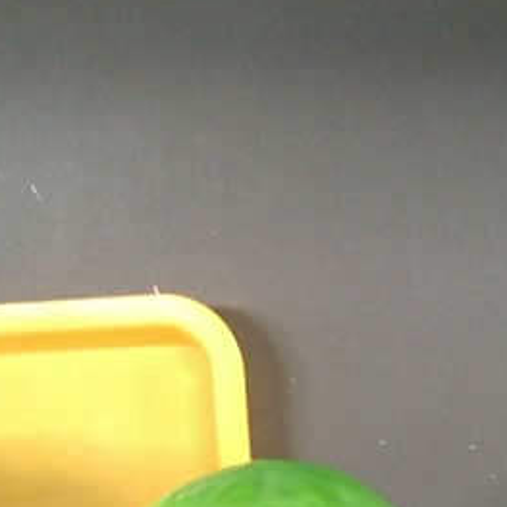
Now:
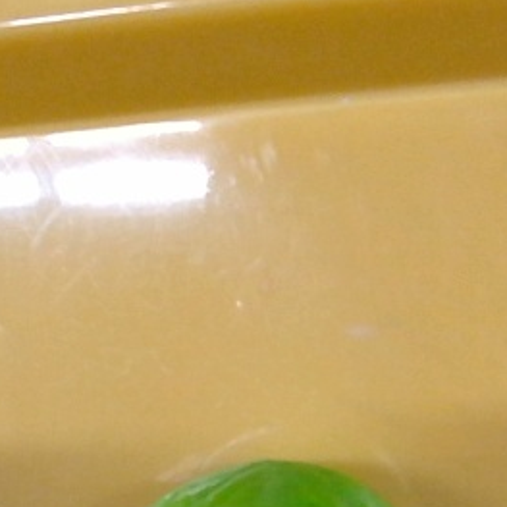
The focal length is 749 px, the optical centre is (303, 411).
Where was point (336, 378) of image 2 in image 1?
[63, 477]
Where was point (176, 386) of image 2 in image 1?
out of view
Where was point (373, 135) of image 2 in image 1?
[75, 370]
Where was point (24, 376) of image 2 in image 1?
out of view
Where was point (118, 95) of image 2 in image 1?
out of view
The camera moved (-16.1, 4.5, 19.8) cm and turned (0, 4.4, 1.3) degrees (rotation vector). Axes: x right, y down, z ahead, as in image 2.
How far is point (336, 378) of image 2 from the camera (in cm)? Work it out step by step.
Match in image 1: (63, 477)
Lens distortion: small
Without the rotation = (63, 477) rotated by (0, -4.4, -1.3) degrees = (-1, 485)
Parallax in x = -1 - 336 = -337 px
Pixels from centre = -1 - 303 = -304 px
Depth = (focal length * move right - pixels from centre * move ahead) / parallax = (749 * (-16.1) - (-304) * 19.8) / (-337) = (-12058.9 - (-6019.2)) / (-337) = -6039.7 / (-337) = 17.9 cm
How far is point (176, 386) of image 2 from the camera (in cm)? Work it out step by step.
Match in image 1: out of view, so can't triangulate
Estimated depth ~ 18.2 cm
